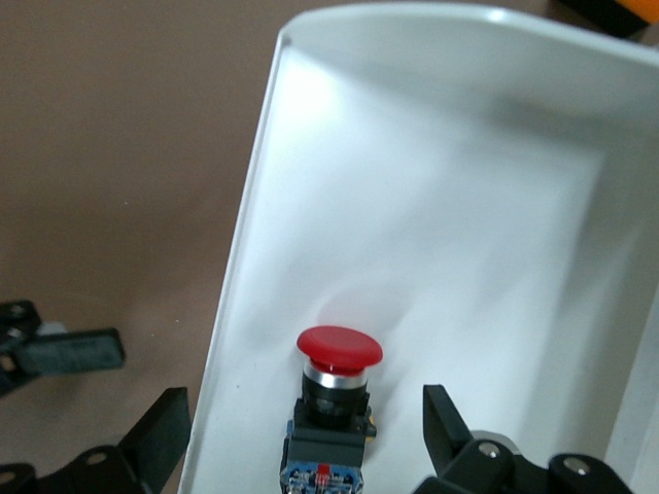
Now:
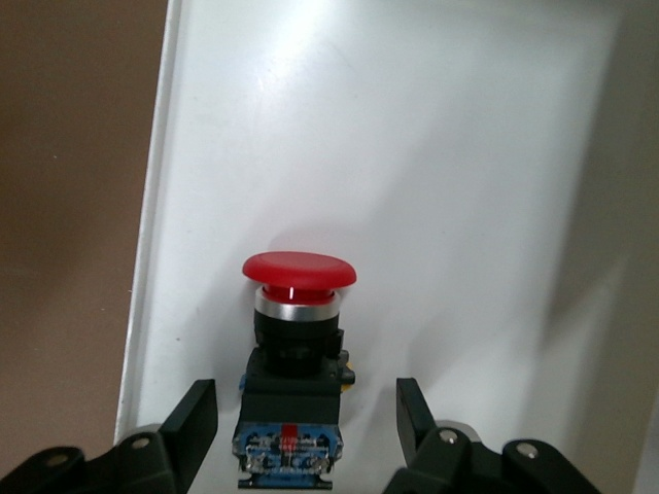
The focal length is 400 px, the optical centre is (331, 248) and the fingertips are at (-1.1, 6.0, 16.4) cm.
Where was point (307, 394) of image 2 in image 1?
[339, 442]
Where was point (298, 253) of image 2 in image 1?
[338, 329]
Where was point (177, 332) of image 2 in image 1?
[238, 381]
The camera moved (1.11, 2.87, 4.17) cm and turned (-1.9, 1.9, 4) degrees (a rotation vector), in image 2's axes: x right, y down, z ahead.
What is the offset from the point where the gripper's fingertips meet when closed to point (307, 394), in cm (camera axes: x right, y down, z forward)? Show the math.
Same point in image 1: (339, 442)
Lens distortion: small
With the camera's turn undone = (339, 442) rotated by (1.9, -1.9, -4) degrees = (339, 425)
Parallax in x = 339 - 307 = 32 px
Pixels from centre = 339 - 331 = 8 px
Depth = (focal length * move right - pixels from centre * move ahead) / parallax = (400 * 1.11 - 8 * 4.17) / 32 = (444 - 33.36) / 32 = 410.64 / 32 = 12.8 cm
Right of the camera = (x - centre x) * depth / focal length = (307 - 331) * 12.8 / 400 = -0.8 cm
Down from the camera = (y - centre y) * depth / focal length = (394 - 248) * 12.8 / 400 = 4.7 cm
Offset = (right, down, depth) - fingertips = (-0.8, 4.7, 12.8) - (-1.1, 6.0, 16.4) = (0.3, -1.3, -3.6) cm
Between the fingers? maybe
